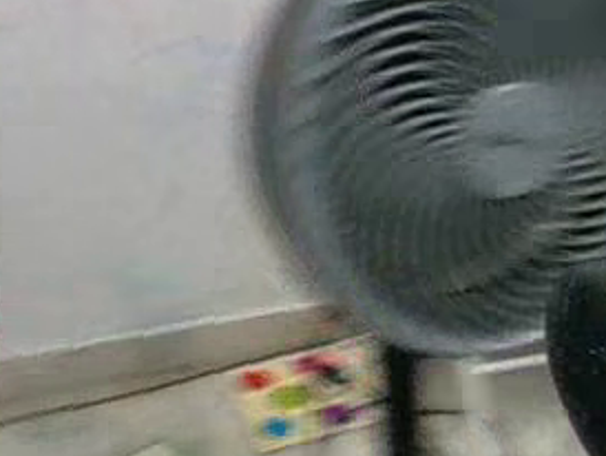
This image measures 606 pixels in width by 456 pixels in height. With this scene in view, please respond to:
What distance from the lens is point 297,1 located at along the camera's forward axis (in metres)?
0.47

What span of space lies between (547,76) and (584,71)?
0.03 metres

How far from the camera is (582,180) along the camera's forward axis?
21.42 inches

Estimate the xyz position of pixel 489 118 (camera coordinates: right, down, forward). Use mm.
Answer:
(102, -60, 506)

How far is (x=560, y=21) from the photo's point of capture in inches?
20.39

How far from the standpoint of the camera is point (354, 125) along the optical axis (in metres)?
0.49

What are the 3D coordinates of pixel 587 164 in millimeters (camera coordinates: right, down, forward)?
(166, -37, 543)

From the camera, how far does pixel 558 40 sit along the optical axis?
1.705 ft

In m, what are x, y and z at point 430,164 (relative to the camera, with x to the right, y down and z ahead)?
(0.070, -0.035, 0.511)

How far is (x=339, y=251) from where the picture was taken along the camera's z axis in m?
0.51

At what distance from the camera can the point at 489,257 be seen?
0.54 m

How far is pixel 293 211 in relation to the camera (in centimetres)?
48.4

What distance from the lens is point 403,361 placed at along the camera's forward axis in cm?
69.1
